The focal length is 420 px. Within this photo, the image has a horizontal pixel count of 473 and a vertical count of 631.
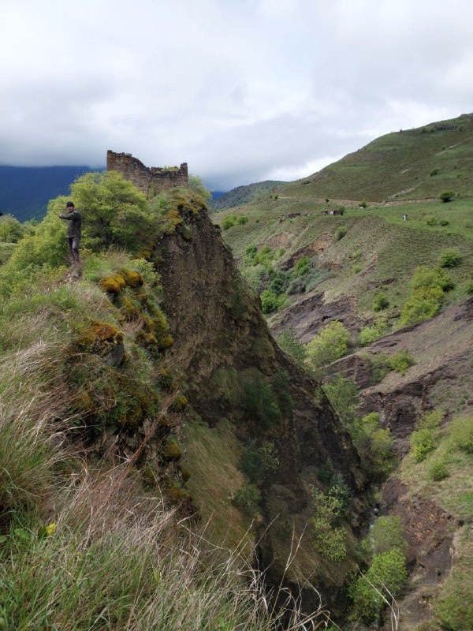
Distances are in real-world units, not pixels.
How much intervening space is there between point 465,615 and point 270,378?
48.9 ft

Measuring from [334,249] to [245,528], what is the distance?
5861 cm

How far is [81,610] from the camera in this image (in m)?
2.35

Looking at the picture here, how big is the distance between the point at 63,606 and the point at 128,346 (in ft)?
19.4

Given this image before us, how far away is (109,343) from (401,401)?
124ft

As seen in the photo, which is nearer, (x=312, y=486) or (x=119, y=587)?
(x=119, y=587)

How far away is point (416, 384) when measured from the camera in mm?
38500

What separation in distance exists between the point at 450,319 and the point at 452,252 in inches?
515

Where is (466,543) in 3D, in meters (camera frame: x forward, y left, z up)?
(23.27, -12.81, -12.68)

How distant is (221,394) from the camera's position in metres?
22.1

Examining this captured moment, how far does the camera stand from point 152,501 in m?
4.66

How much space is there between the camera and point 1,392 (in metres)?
4.00

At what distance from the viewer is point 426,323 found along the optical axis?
44969mm

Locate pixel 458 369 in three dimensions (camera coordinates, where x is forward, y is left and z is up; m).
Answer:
(36.31, -19.31, -4.70)

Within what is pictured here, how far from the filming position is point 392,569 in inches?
941

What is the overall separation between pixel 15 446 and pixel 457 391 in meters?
38.6

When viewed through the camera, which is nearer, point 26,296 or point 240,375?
point 26,296

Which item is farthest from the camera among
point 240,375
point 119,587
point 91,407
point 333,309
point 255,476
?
point 333,309

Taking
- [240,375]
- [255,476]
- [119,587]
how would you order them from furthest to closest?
[240,375] > [255,476] > [119,587]

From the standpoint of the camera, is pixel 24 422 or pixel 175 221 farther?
pixel 175 221

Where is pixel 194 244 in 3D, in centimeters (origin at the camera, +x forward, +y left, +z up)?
(2148, 217, 363)

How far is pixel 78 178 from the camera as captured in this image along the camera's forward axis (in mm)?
16250

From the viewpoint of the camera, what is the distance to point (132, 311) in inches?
410
